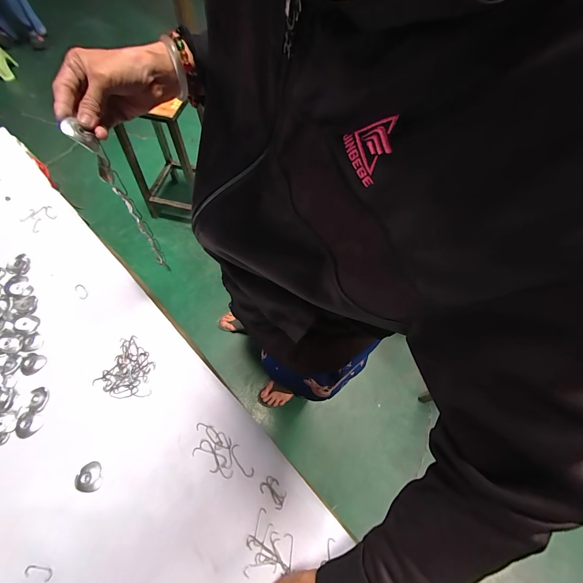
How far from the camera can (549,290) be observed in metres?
0.12

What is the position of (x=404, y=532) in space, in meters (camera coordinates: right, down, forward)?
(0.099, 0.212, 0.266)

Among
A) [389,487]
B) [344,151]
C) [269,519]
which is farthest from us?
[389,487]

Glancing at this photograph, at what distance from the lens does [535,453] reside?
0.502 ft

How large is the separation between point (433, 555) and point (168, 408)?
38.0 centimetres

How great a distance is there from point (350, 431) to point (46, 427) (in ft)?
3.30

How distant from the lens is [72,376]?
480 millimetres

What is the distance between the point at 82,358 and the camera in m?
0.49

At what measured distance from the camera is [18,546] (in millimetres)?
385

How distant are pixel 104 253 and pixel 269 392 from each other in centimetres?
80.9

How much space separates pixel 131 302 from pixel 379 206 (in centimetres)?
51.5

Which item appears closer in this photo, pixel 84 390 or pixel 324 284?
pixel 324 284

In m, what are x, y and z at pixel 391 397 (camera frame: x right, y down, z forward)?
(0.405, 0.430, 1.232)

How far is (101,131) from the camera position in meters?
0.33

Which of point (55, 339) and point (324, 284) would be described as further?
point (55, 339)

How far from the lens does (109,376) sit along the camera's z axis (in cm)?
48.2

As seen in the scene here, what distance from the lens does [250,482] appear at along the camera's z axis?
42.6 cm

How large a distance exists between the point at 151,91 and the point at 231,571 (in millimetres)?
590

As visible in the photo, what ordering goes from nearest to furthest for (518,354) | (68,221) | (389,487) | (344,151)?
(518,354)
(344,151)
(68,221)
(389,487)

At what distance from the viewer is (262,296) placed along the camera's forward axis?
32.2 cm

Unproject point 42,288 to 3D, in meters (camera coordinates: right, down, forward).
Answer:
(-0.450, -0.006, 0.548)

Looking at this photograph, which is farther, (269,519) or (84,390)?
(84,390)

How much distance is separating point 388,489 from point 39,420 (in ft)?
3.48
